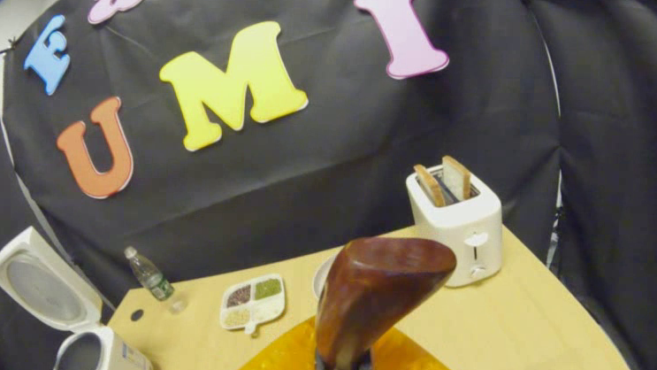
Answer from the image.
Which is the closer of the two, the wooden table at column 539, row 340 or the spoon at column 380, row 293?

The spoon.

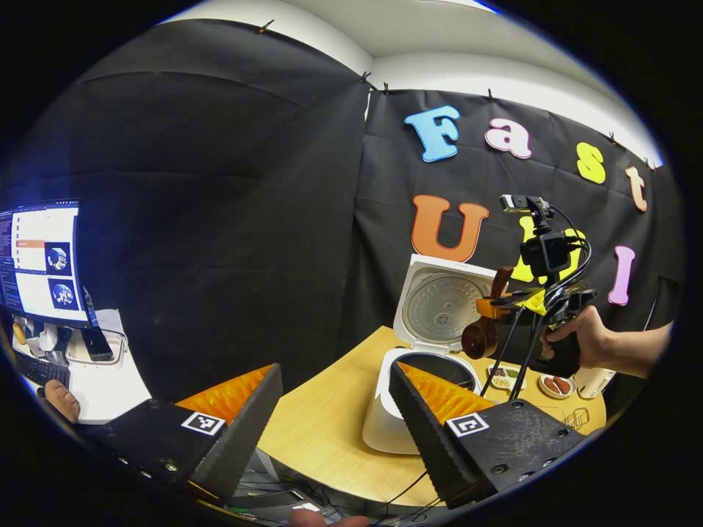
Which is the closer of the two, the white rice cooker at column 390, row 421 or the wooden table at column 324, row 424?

The white rice cooker.

